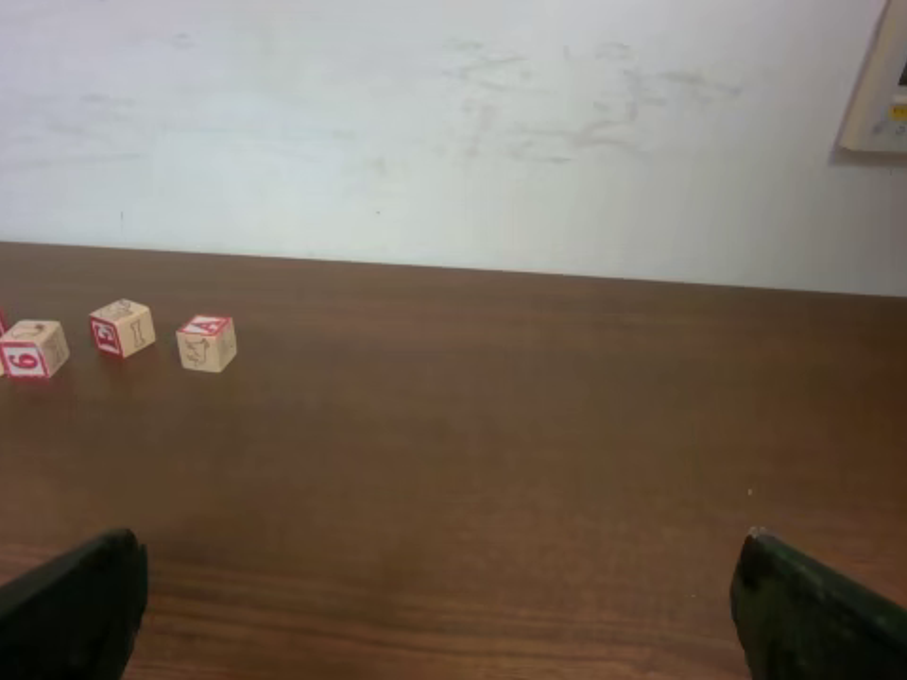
what's the side-to-side gap from the fingers to the red-faced cube near column 33, row 346
I need it in inches. Answer: left: 11.0
how much further forward from the gripper tips to the red-faced cube near column 33, row 346
I need it in inches. Number only. Answer: 11.9
Is the red-lettered cube near column 121, row 322 less than 7 inches from where the fingers end? Answer: nope
